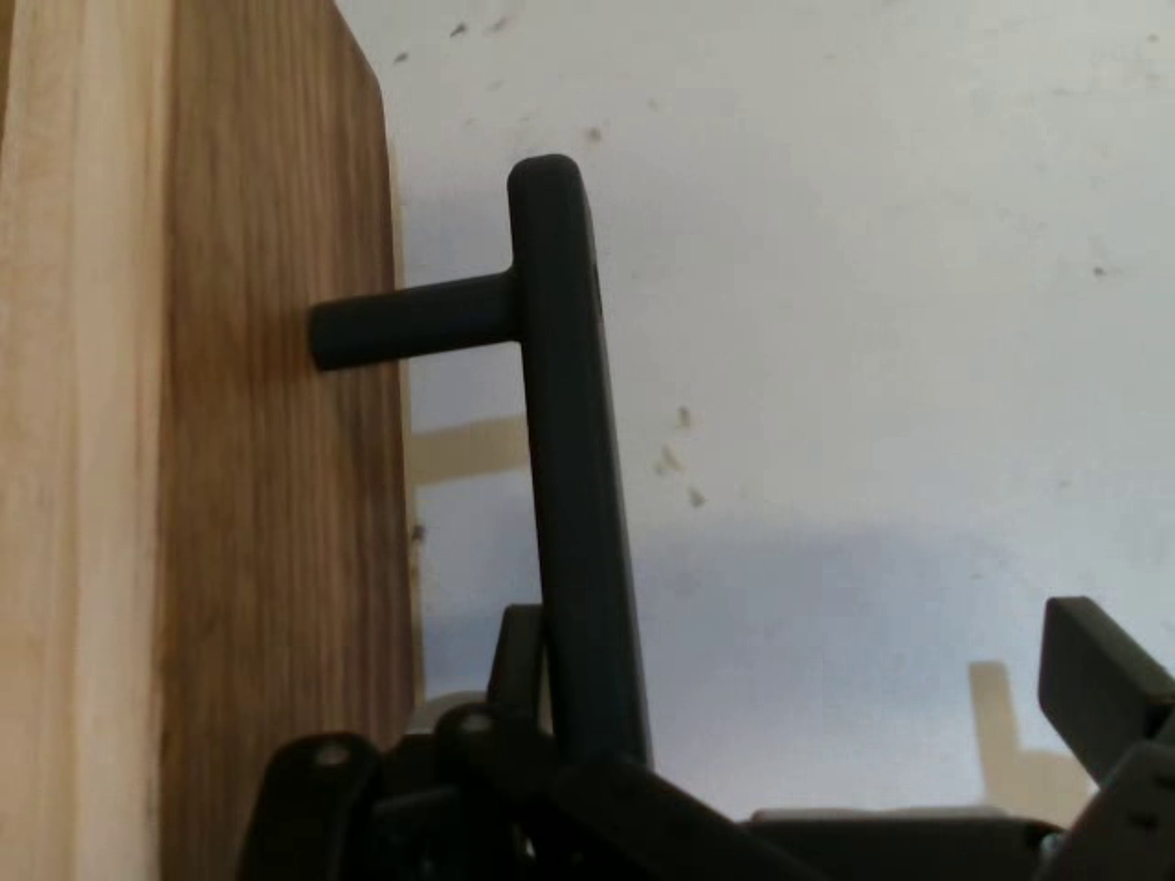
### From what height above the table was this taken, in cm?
25 cm

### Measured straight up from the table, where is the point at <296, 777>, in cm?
14 cm

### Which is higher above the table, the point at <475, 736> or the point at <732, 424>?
The point at <475, 736>

